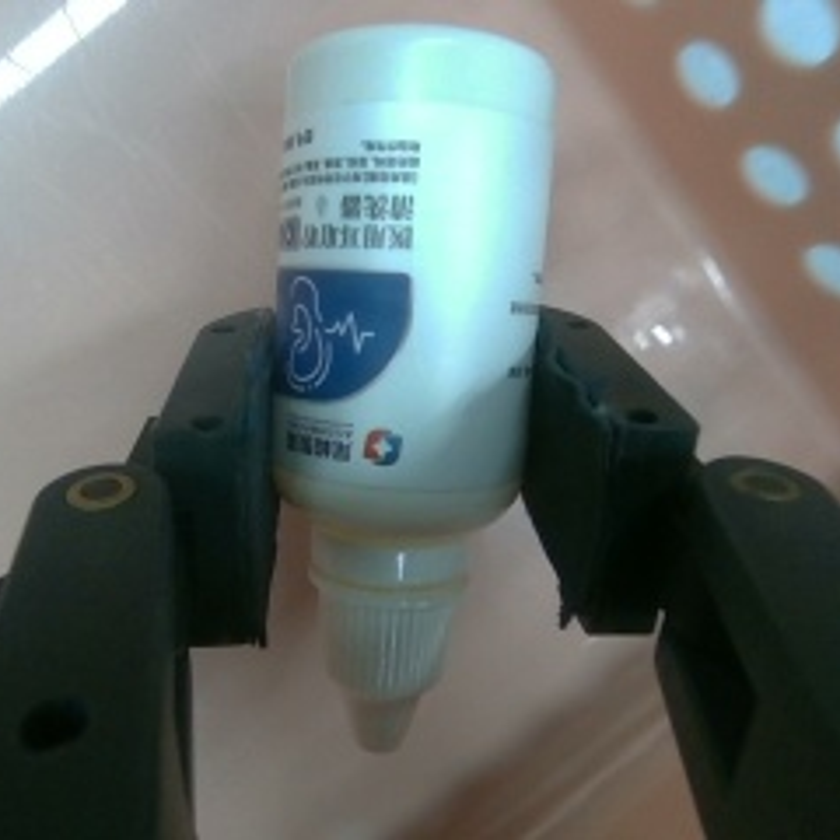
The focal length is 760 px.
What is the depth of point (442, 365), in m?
0.087
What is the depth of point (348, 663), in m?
0.097
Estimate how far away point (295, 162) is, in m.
0.091
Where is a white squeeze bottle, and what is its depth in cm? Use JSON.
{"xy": [418, 148], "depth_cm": 8.2}
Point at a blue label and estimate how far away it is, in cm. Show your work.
Location: (341, 306)
Edges: (340, 398), (345, 272)
Apparent size = sqrt((345 - 340)^2 + (398 - 272)^2) = 126 px
Actual size ≈ 1.4 cm
Depth = focal length * actual size / apparent size = 760 * 1.4 / 126 = 8.4 cm
